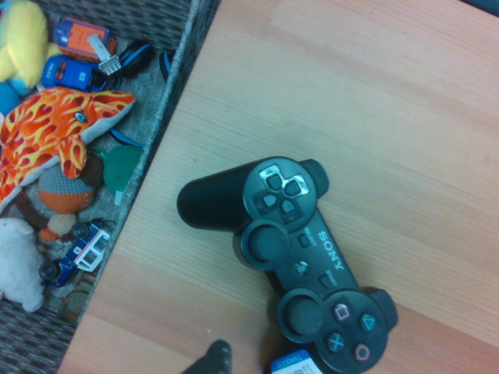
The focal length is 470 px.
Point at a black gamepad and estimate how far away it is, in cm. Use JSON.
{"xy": [262, 200], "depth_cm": 27.6}
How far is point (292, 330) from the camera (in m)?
0.266
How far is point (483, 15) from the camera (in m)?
0.337
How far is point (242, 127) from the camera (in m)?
0.325
